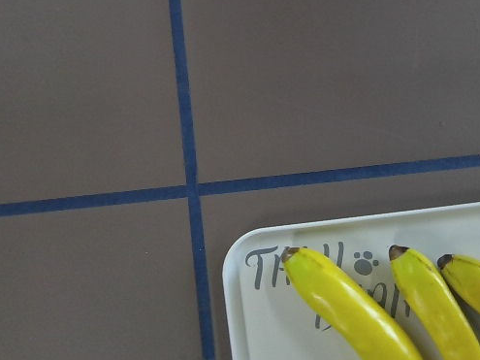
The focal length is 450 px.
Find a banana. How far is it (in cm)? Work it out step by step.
Pixel: (332, 293)
Opposite edges: (332, 325), (365, 293)
Size in the image = √((365 − 332)² + (325 − 293)²) = 46 px
Real size ≈ 3.3 cm
Distance = focal length × real size / size in the image = 450 × 3.3 / 46 = 32.3 cm
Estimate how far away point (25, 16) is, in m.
0.372
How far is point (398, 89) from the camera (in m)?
0.372
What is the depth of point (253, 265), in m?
0.357
